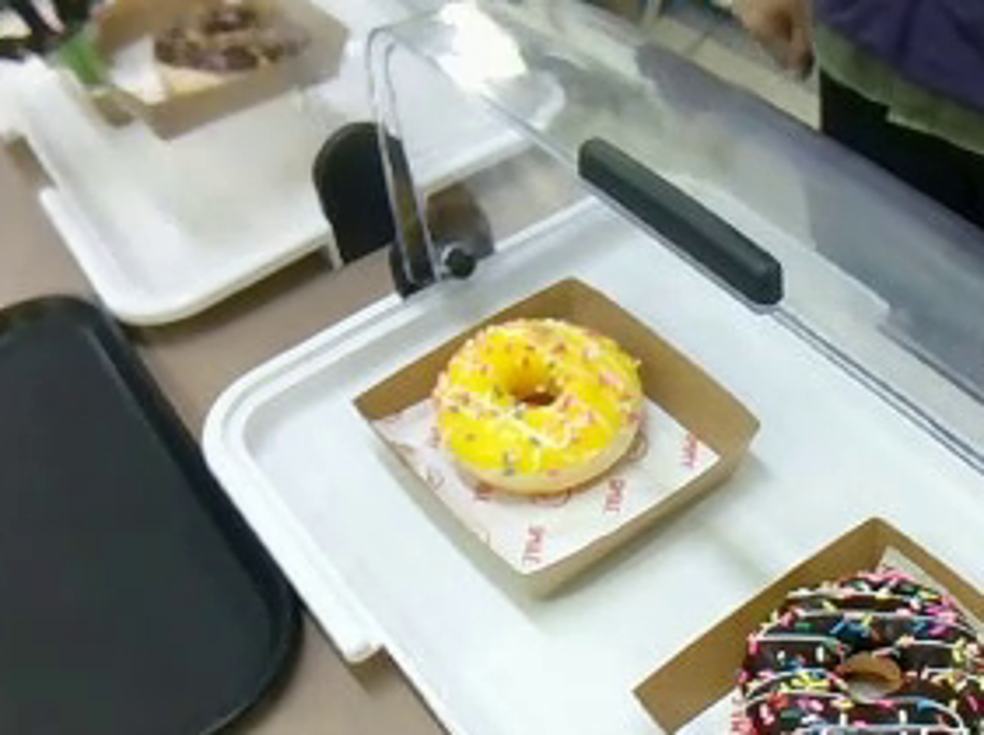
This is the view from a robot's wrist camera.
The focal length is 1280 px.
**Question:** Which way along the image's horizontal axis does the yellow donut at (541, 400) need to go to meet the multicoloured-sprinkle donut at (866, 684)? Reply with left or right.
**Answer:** right

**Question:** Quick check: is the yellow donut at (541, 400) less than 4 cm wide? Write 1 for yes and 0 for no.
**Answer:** 0

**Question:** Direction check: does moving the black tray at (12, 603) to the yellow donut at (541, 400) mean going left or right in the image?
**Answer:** right

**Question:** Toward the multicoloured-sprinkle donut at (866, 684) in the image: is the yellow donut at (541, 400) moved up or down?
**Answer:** down

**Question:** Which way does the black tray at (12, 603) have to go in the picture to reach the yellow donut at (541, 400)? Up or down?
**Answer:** up

